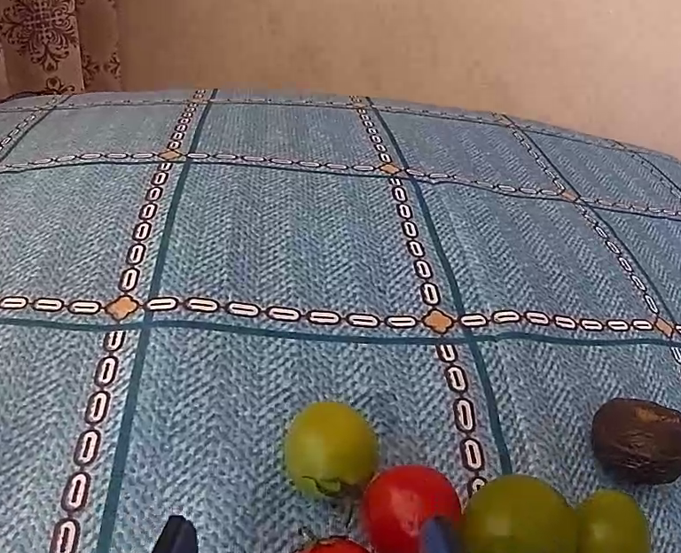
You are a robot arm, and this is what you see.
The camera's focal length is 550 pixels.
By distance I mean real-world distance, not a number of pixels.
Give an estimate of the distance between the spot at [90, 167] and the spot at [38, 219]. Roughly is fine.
around 6 cm
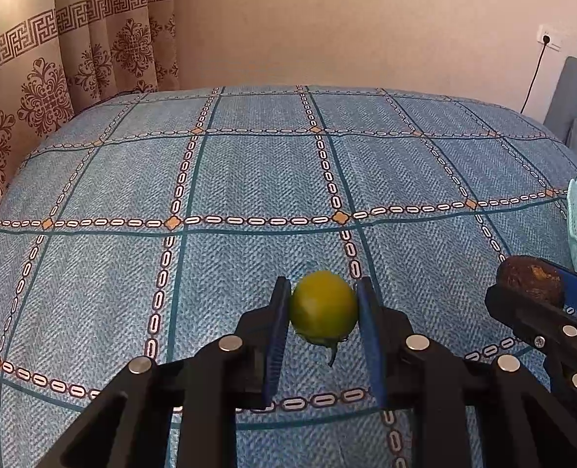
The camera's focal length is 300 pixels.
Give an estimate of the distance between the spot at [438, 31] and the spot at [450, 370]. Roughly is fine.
around 120 cm
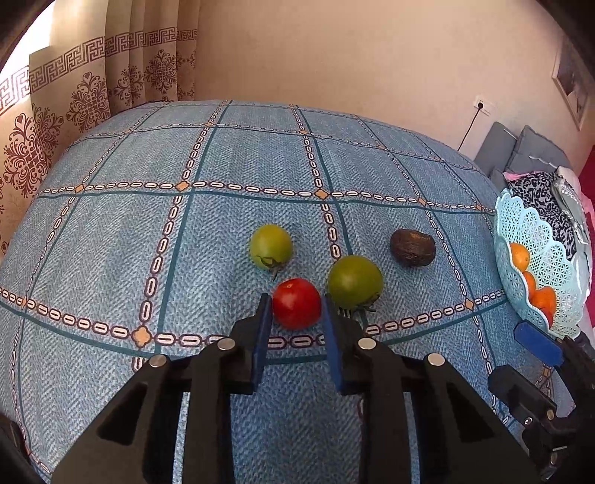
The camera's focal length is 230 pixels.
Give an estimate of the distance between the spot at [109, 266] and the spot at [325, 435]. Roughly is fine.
around 17 cm
